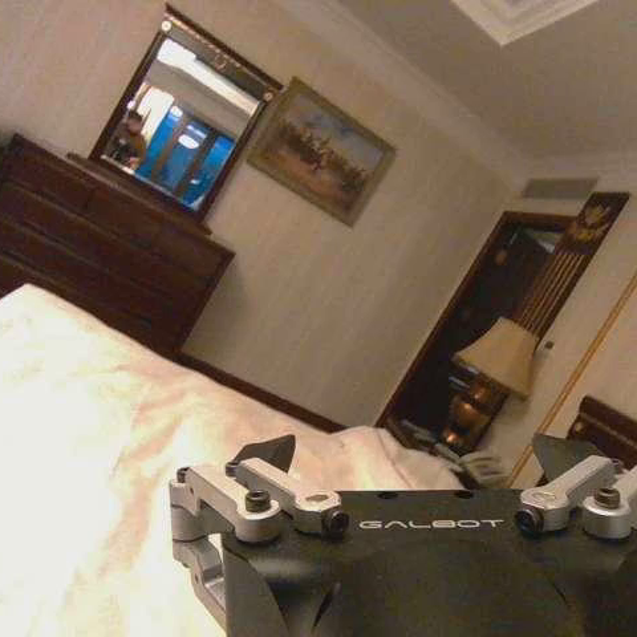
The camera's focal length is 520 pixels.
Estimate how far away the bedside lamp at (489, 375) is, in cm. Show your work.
Real size ~ 57.7 cm
Edge pixels: (450, 414), (534, 334)
Apparent size = sqrt((534 - 450)**2 + (414 - 334)**2) = 116 px
Distance = focal length * real size / apparent size = 520 * 57.7 / 116 = 258.7 cm
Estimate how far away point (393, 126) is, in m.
3.413
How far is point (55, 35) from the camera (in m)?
2.720
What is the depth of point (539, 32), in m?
2.319
